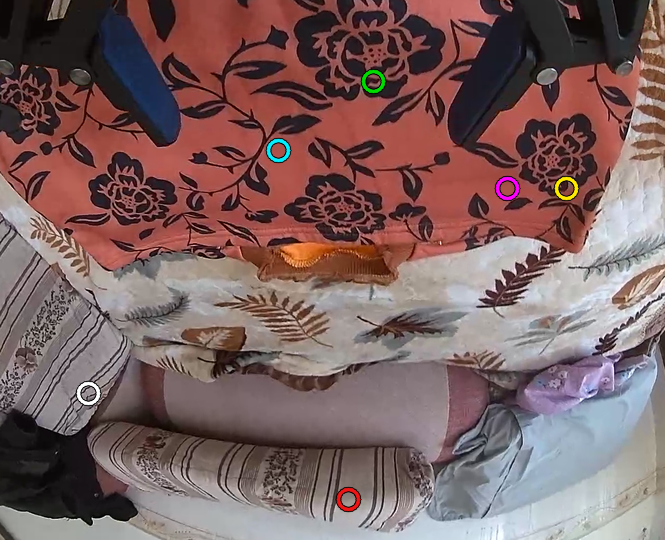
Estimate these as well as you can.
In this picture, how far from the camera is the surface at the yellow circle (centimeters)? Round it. 20
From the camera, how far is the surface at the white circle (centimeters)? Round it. 52
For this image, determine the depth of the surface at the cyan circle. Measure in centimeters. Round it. 20
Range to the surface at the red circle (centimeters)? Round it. 43
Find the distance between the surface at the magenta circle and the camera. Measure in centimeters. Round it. 21
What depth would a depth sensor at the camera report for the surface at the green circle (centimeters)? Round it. 15
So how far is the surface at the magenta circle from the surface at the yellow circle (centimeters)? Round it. 6
